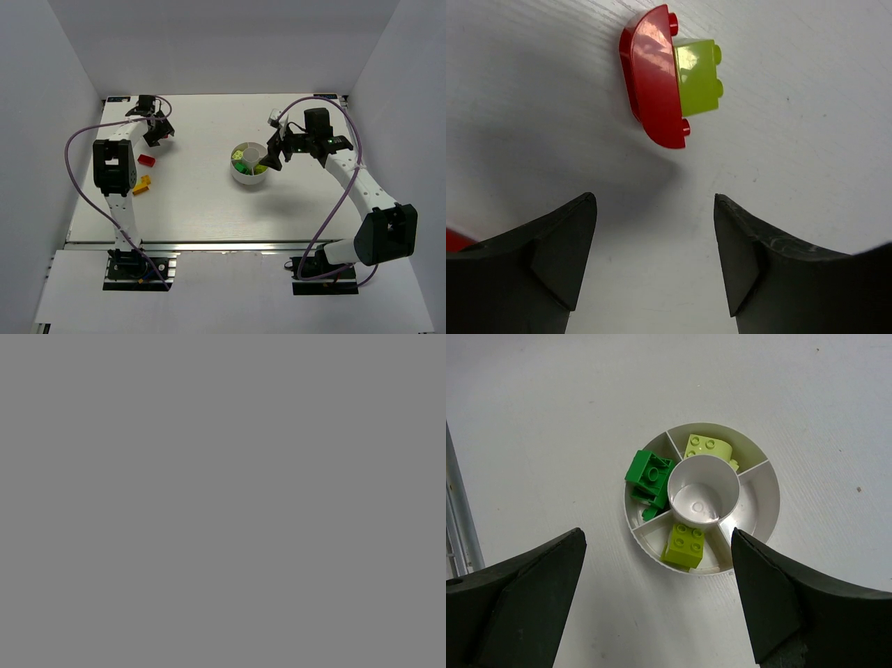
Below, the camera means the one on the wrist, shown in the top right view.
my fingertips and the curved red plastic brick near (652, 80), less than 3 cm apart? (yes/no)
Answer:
No
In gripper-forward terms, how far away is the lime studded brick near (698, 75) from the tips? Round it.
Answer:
3 cm
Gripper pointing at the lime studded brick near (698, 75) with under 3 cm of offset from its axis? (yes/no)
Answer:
No
